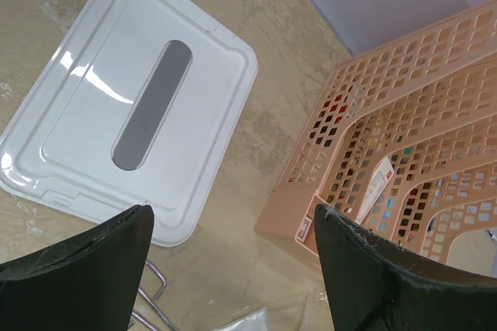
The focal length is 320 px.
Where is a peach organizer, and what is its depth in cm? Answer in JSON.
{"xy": [438, 102], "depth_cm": 42.5}
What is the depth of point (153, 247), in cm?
36.4
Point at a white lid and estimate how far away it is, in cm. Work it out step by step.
Location: (103, 150)
Endpoints: (44, 70), (226, 143)
Span in the image = √((226 − 44)² + (143 − 70)²) = 196 px
Actual span ≈ 21.2 cm
Distance from the camera = focal length × actual span ÷ span in the image = 320 × 21.2 ÷ 196 = 34.6 cm
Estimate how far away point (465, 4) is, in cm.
43.2
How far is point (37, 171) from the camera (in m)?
0.299
